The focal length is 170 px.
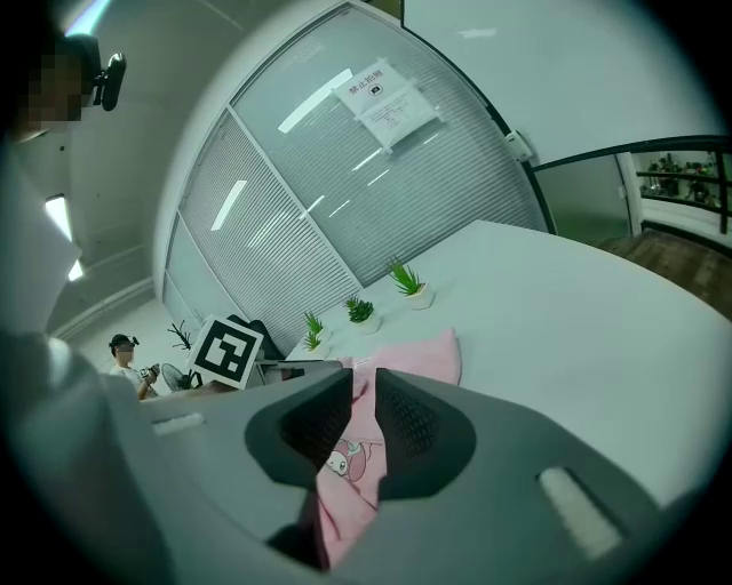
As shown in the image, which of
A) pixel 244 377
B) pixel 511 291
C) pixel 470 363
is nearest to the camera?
pixel 244 377

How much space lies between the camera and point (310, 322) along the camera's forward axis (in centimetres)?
59.7

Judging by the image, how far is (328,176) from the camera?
80.7 centimetres

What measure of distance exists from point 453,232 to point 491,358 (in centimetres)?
76.5

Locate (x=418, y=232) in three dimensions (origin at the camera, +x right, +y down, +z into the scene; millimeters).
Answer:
(262, -270, 830)

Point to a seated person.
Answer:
[126, 360]

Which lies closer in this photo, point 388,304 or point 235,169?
point 388,304

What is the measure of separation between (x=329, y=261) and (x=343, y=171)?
1.612 feet

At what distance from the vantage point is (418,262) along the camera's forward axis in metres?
0.718

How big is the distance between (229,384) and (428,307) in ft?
1.212

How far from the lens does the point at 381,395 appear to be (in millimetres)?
99

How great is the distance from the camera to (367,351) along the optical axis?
380 mm

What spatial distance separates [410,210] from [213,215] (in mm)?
1458

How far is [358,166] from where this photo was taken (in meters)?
0.760

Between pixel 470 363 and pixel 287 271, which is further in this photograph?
pixel 287 271

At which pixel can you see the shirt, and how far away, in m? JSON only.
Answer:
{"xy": [415, 355], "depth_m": 0.261}

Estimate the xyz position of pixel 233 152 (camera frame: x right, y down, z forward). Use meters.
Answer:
(-0.898, -0.910, 0.826)

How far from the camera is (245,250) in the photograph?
3.612ft

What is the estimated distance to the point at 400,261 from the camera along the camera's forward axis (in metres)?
0.907
